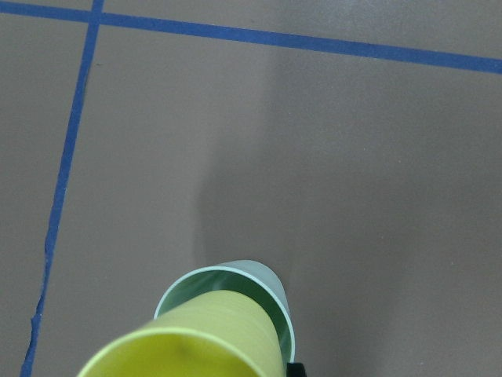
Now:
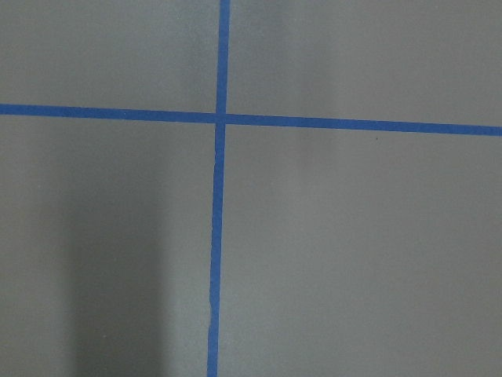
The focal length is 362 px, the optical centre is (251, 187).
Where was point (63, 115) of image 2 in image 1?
[414, 60]
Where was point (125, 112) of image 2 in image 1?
[500, 65]
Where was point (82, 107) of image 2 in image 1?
[441, 53]
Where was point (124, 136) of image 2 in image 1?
[493, 97]
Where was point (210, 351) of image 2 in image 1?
out of view
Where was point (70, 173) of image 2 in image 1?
[411, 139]
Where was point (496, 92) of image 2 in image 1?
out of view
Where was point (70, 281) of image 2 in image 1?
[386, 280]
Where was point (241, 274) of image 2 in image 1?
out of view
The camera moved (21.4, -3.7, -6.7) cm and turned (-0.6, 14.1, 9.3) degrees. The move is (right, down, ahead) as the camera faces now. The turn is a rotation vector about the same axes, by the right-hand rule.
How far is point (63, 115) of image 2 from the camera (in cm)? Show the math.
Same point in image 1: (414, 60)
Lens distortion: small
With the camera's turn undone = (414, 60) rotated by (0.6, -14.1, -9.3) degrees = (296, 48)
Disparity in x = 296 - 63 = 233 px
Pixels from centre = 296 - 251 = 45 px
Depth = (focal length · move right - pixels from centre · move ahead) / disparity = (362 · 21.4 - 45 · (-6.7)) / 233 = (7746.8 - (-301.5)) / 233 = 8048.3 / 233 = 34.5 cm
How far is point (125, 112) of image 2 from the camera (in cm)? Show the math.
Same point in image 1: (500, 65)
Lens distortion: small
With the camera's turn undone = (500, 65) rotated by (0.6, -14.1, -9.3) degrees = (367, 47)
Disparity in x = 367 - 125 = 242 px
Pixels from centre = 367 - 251 = 116 px
Depth = (focal length · move right - pixels from centre · move ahead) / disparity = (362 · 21.4 - 116 · (-6.7)) / 242 = (7746.8 - (-777.2)) / 242 = 8524 / 242 = 35.2 cm
